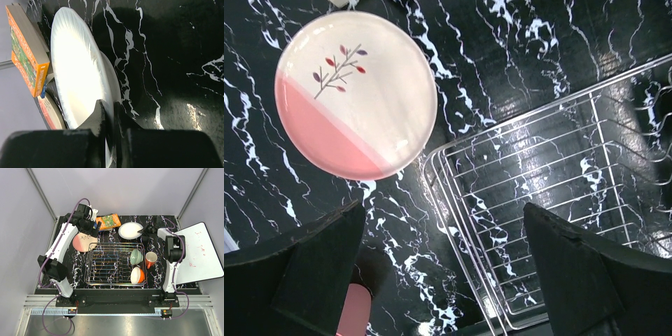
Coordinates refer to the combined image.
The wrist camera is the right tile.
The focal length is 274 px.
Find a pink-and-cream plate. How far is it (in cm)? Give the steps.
Location: (357, 94)
Opposite edges: (308, 24), (404, 167)
Size in pixels = sqrt((404 - 308)^2 + (167 - 24)^2) = 172 px
True size: about 21.0 cm
Distance = focal length * true size / size in pixels = 274 * 21.0 / 172 = 33.5 cm
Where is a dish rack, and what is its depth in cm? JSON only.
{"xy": [540, 196], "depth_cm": 39.0}
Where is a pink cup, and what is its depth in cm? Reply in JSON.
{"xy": [353, 312], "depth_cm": 35.8}
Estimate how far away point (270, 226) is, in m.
0.41
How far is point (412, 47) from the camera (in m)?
0.33
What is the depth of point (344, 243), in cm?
11.7
